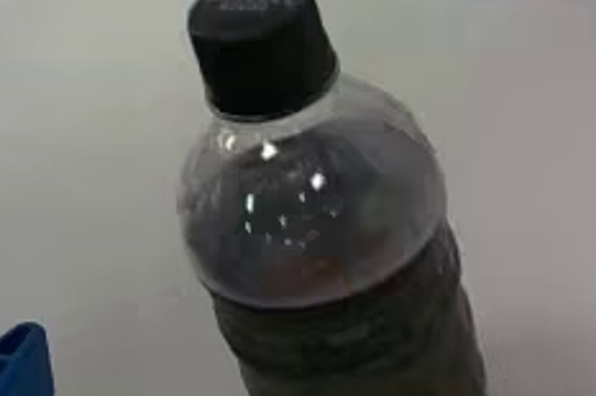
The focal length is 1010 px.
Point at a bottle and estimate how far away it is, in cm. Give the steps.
Pixel: (323, 236)
Edge pixels: (213, 299), (446, 222)
Size in the image = sqrt((446 - 213)^2 + (299 - 222)^2) = 245 px
Physical size: about 6.1 cm
Depth = focal length * physical size / size in the image = 1010 * 6.1 / 245 = 25.1 cm
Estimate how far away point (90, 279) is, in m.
0.424
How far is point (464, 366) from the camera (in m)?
0.282
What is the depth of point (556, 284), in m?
0.383
